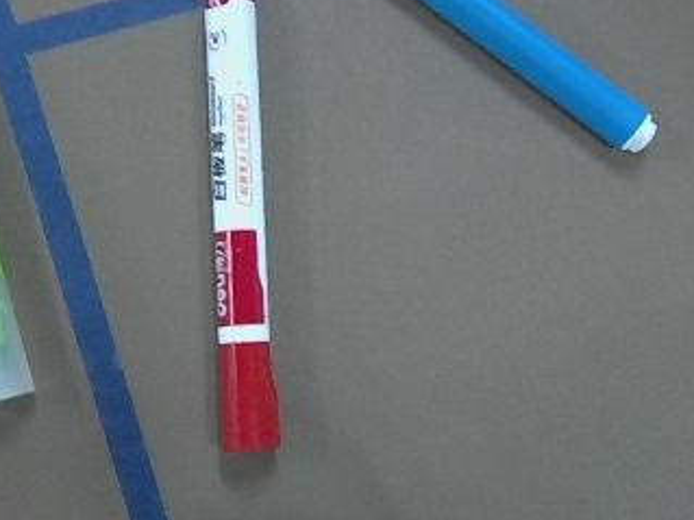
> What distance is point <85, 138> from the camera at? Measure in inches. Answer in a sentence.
Relative to the camera, point <85, 138> sits at a depth of 12.4 inches.
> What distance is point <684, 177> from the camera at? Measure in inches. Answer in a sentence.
Relative to the camera, point <684, 177> sits at a depth of 13.0 inches.
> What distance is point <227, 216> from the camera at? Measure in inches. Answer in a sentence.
Relative to the camera, point <227, 216> sits at a depth of 11.9 inches.
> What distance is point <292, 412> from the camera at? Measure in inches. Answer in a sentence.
Relative to the camera, point <292, 412> sits at a depth of 12.2 inches.
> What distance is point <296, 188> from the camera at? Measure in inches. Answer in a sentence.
Relative to the camera, point <296, 188> sits at a depth of 12.6 inches.
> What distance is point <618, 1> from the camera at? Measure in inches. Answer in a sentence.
Relative to the camera, point <618, 1> sits at a depth of 13.3 inches.
